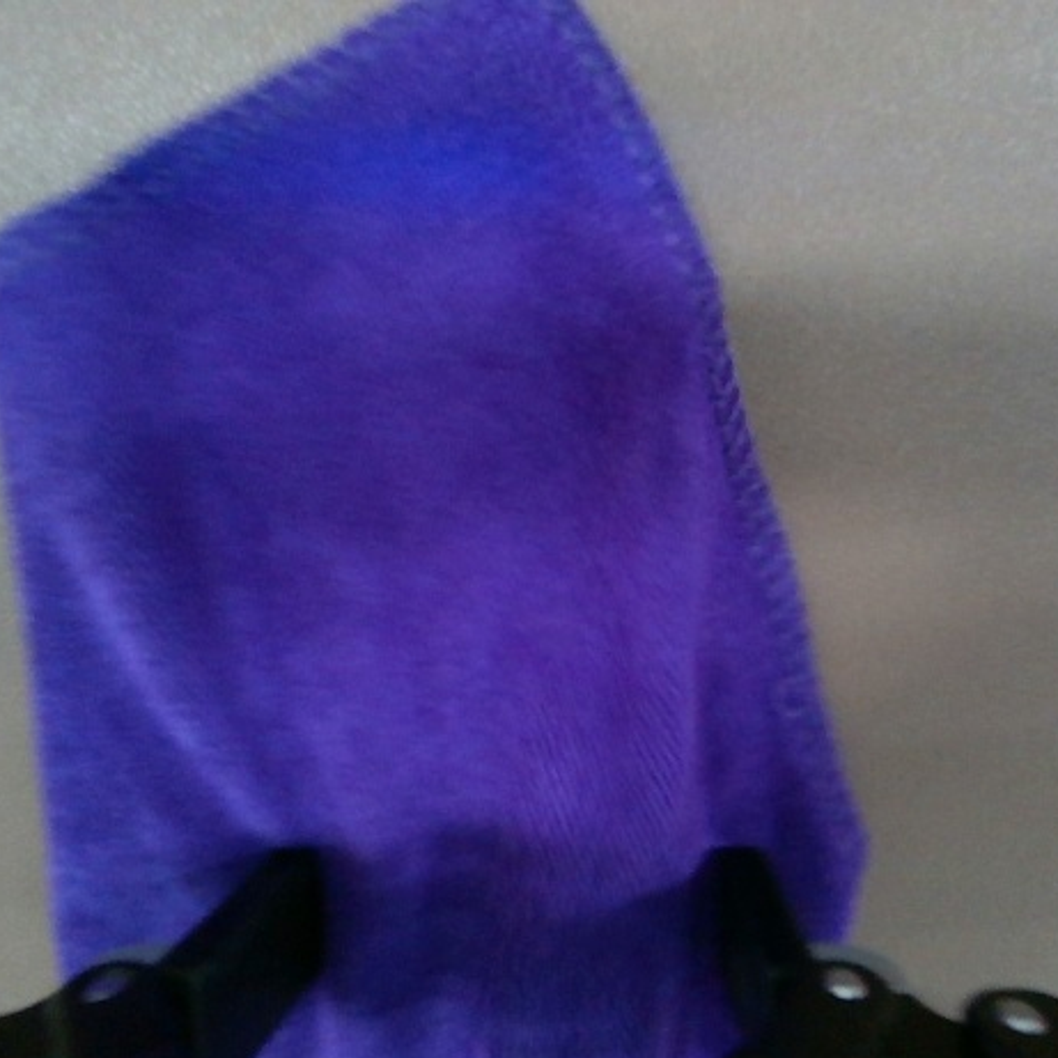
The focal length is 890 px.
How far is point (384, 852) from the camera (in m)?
0.14
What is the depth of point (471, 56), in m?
0.11
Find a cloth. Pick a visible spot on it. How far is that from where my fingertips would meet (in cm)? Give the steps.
Where the fingertips would meet: at (523, 877), depth: about 16.4 cm
Cloth: at (409, 579), depth: about 12.8 cm
Ahead = object depth - fingertip depth = 12.8 - 16.4 = -3.6 cm
Right of the fingertips: about -1.4 cm
Down from the fingertips: about -5.6 cm
Distance = sqrt(ahead^2 + right^2 + down^2) = sqrt((-3.6)^2 + (-1.4)^2 + (-5.6)^2) = 6.8 cm
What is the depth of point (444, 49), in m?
0.11
